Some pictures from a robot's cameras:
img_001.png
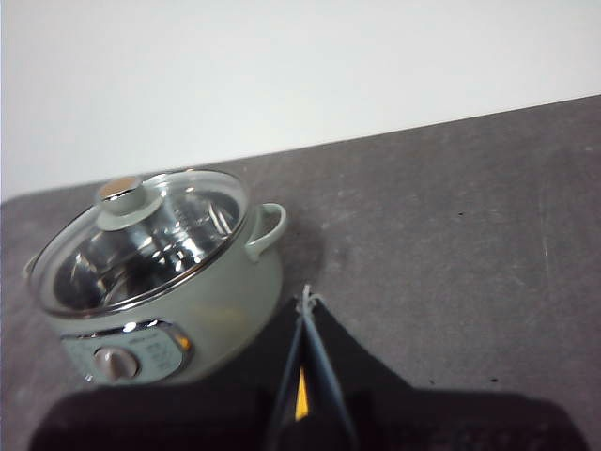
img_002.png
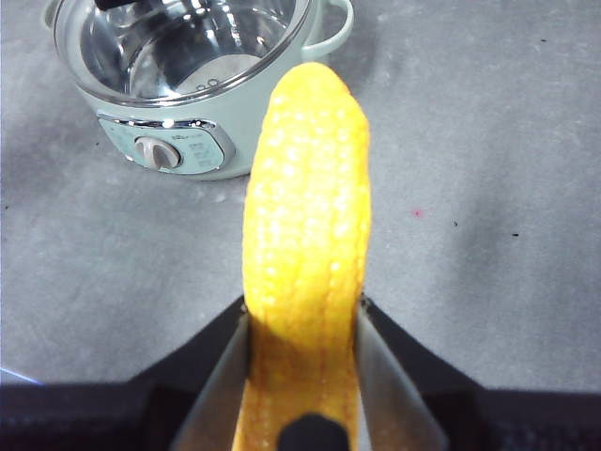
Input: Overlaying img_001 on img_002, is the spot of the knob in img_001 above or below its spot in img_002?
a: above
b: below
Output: b
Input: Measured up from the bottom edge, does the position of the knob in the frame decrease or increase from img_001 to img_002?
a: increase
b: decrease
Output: a
